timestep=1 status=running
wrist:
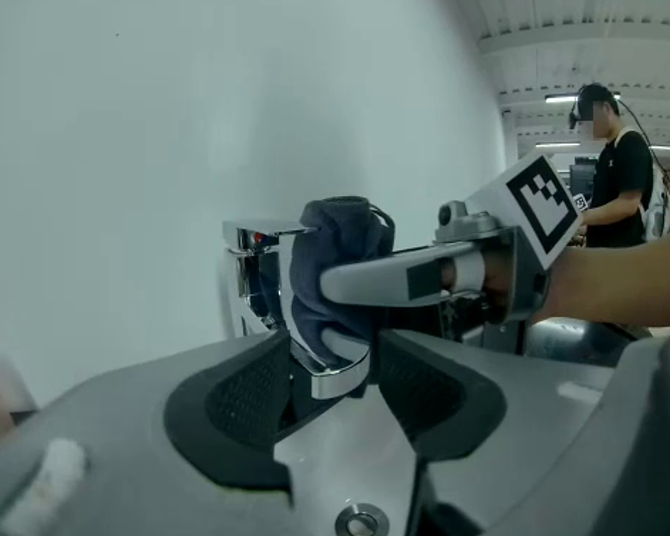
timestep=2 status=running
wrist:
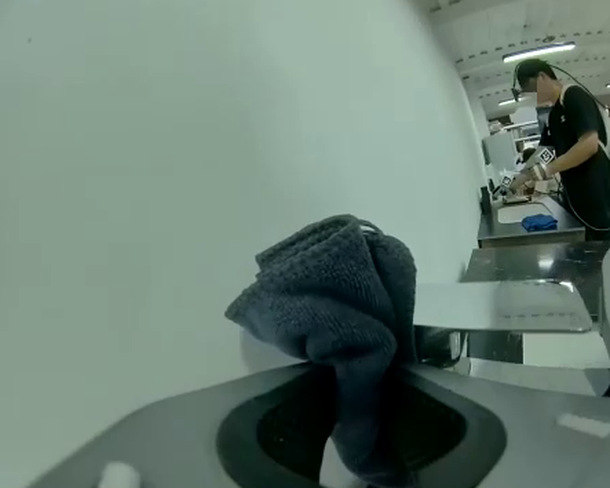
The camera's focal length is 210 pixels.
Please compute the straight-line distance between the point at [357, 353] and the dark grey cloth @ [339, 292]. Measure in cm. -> 2.9
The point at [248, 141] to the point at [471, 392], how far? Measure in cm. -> 15.6
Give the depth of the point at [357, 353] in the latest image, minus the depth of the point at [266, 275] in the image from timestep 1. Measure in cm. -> -9.5
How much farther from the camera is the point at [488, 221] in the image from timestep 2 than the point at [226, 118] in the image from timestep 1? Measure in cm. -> 66.2
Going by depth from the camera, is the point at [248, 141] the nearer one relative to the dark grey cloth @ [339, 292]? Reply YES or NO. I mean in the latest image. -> NO.
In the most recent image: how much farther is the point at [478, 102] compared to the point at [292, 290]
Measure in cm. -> 273.3
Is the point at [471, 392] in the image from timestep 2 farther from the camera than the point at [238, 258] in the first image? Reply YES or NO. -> NO.
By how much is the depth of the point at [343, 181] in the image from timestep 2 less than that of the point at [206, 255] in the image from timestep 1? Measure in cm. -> 4.7
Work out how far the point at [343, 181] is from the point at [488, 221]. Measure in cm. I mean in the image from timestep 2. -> 116.8
